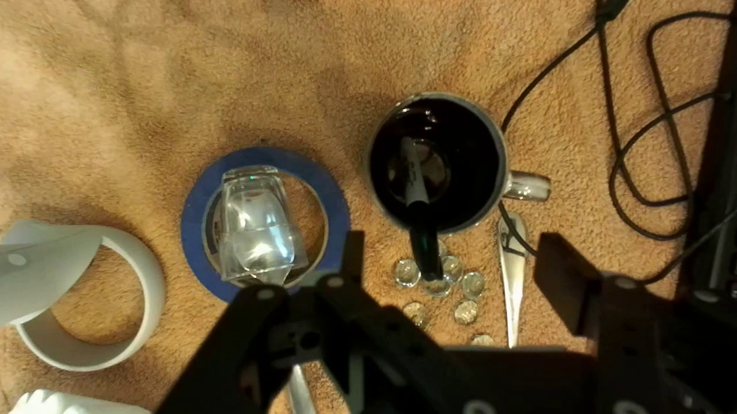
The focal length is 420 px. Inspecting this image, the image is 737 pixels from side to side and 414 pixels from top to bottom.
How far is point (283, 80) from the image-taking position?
0.29 metres

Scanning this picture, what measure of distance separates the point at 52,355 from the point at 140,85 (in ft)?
0.62

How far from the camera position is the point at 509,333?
295 millimetres

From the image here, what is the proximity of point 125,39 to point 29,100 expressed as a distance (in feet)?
0.26

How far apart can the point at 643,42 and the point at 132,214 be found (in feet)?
1.23

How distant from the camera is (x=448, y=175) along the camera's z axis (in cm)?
28.4

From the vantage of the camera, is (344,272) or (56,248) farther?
(56,248)

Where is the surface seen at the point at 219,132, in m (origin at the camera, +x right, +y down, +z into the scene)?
(-0.105, -0.053, 0.294)

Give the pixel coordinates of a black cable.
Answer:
[668, 115]

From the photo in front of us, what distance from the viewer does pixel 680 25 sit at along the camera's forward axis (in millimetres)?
294

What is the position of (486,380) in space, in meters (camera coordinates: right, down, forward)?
(0.023, 0.035, 0.085)

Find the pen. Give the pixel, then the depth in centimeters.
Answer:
(420, 209), 20.7 centimeters

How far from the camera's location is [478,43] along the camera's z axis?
0.962 feet

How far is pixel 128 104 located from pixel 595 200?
329 millimetres

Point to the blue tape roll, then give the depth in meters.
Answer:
(195, 218), 0.271 meters

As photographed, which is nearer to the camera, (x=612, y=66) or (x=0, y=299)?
(x=0, y=299)

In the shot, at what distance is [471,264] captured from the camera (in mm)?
297

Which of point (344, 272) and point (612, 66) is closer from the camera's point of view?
point (344, 272)

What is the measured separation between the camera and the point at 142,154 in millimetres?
293

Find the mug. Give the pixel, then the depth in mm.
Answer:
(475,167), 245 mm

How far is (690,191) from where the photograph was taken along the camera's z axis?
0.29 metres
